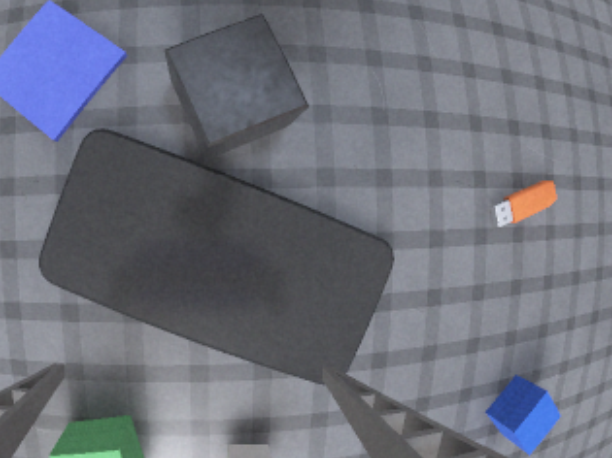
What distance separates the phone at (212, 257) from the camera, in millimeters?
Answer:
176
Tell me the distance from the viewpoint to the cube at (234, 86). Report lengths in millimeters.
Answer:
143
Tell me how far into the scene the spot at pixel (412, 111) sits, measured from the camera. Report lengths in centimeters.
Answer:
20.7
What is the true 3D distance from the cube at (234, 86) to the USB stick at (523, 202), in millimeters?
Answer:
174
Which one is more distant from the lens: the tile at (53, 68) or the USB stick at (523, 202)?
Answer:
USB stick
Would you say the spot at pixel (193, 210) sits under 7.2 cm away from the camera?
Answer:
no
